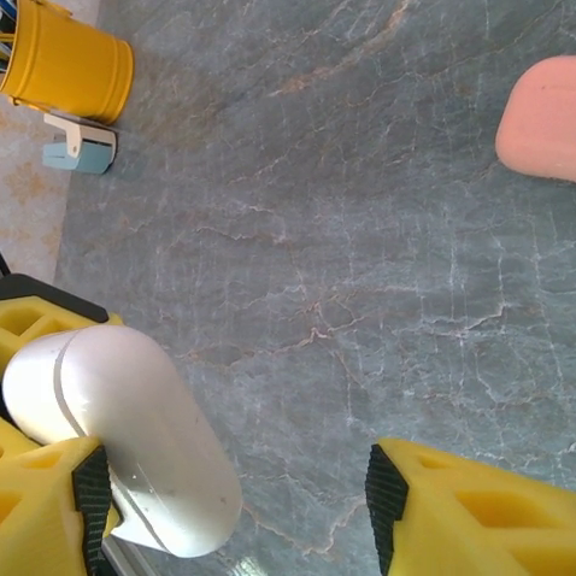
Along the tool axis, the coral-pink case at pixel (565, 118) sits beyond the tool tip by 11.2 cm.
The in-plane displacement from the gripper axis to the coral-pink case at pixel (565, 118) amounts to 12.0 cm to the right and 5.2 cm up.
